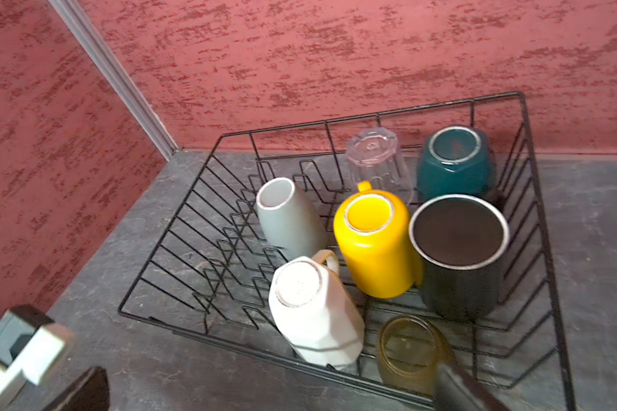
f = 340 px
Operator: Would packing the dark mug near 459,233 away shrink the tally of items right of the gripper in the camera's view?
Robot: yes
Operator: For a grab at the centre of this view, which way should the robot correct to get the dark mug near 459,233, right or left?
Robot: right
